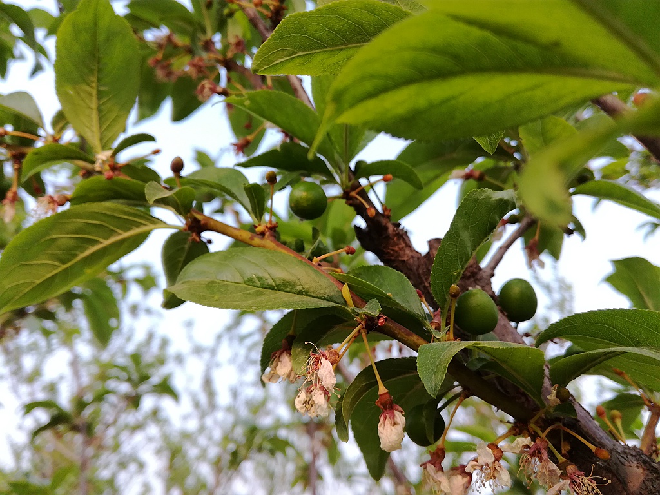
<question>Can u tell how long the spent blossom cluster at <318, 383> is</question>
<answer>23 mm</answer>
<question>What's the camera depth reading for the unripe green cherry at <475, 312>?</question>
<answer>224 mm</answer>
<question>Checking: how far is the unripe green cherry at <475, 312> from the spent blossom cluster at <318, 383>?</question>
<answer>59 mm</answer>
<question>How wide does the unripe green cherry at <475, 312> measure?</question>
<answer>15 mm</answer>
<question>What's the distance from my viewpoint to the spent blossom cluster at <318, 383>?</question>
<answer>210 mm</answer>
